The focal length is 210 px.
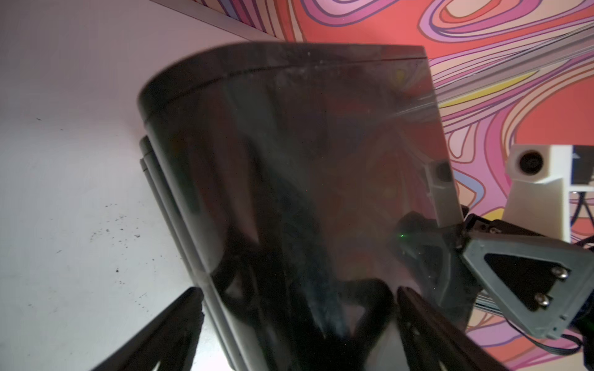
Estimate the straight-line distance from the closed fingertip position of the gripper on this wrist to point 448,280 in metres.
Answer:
0.118

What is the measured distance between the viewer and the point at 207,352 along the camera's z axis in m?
0.213

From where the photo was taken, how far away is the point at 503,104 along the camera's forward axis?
0.489 m

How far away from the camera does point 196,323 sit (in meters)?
0.093

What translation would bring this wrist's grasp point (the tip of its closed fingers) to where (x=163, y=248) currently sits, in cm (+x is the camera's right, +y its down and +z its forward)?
(-12.8, 0.8, 10.3)

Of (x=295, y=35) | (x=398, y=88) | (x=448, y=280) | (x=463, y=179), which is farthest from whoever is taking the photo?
(x=463, y=179)

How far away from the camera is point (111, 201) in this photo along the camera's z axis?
0.586ft

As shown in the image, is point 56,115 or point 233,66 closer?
point 233,66

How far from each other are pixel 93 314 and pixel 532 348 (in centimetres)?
79.0

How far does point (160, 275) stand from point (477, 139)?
699 millimetres

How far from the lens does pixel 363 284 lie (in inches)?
3.34

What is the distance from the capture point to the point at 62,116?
16.6 cm

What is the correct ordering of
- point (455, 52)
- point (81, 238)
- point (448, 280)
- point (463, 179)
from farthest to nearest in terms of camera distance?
1. point (463, 179)
2. point (455, 52)
3. point (81, 238)
4. point (448, 280)

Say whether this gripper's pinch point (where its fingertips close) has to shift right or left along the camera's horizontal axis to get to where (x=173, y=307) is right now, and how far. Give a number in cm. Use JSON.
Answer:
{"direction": "left", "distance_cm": 4.8}

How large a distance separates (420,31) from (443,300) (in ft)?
1.313

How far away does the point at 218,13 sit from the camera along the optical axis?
0.880 feet

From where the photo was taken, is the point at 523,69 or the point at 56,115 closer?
the point at 56,115

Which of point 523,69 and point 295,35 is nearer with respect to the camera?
point 295,35

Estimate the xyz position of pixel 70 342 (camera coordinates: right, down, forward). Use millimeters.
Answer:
(-173, 114, 158)

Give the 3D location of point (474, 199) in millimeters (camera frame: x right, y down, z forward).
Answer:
(456, 40, 537)

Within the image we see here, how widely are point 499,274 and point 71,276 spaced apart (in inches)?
12.84

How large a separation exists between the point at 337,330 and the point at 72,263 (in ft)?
0.687

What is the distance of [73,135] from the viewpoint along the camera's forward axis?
16.9cm

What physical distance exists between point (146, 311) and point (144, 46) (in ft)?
0.770

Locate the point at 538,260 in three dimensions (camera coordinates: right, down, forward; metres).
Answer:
(0.175, 0.053, 0.151)

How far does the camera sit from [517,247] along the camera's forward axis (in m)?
0.150

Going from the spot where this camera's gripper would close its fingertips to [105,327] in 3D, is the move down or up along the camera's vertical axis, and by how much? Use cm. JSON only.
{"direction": "down", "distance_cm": 6.1}
